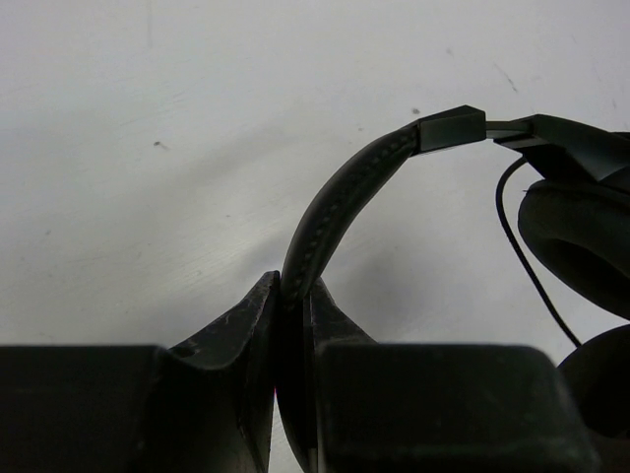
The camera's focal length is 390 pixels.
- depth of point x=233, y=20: 291 mm
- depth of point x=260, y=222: 273 mm
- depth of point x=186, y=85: 274 mm
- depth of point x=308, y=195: 286 mm
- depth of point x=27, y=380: 36 mm
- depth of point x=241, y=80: 286 mm
